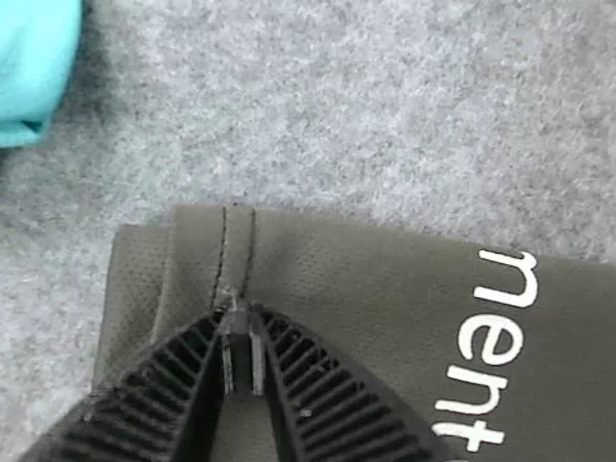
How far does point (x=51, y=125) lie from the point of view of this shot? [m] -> 0.13
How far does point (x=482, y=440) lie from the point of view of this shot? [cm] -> 13
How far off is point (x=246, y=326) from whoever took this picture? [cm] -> 11
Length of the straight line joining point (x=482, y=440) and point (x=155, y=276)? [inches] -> 3
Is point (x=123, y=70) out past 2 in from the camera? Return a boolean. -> true
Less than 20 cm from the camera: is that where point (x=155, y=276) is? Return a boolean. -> true
